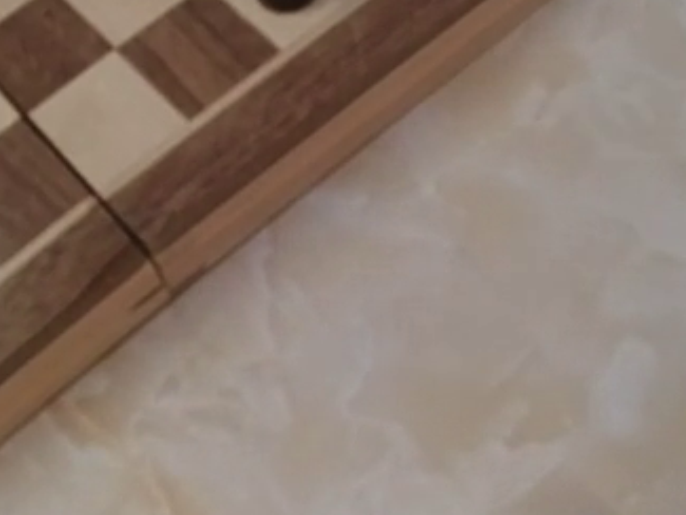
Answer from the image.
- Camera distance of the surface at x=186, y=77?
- about 26.1 cm
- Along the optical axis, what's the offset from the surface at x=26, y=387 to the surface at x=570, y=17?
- about 5.2 cm
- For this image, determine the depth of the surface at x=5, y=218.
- about 24.8 cm
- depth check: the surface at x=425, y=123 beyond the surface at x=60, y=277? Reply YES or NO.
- YES
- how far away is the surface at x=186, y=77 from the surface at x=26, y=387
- about 8.4 cm
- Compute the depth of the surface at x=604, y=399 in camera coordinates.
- about 24.6 cm
